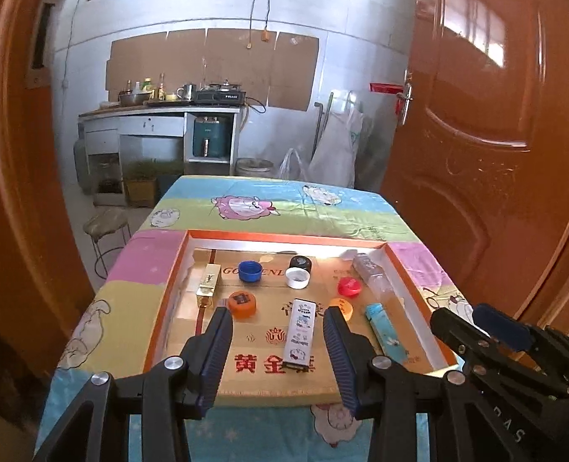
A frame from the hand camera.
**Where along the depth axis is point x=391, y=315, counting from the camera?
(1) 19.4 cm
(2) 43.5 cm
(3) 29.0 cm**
3

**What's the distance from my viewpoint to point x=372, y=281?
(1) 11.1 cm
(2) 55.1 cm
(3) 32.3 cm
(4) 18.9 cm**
3

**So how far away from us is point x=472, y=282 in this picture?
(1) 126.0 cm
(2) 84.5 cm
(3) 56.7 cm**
3

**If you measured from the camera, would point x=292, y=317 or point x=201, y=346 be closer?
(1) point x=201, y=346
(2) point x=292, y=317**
1

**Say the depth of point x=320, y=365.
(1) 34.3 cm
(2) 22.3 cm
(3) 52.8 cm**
2

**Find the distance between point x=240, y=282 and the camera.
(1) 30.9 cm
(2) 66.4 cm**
1

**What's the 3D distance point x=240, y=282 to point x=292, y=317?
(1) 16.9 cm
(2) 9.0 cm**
2

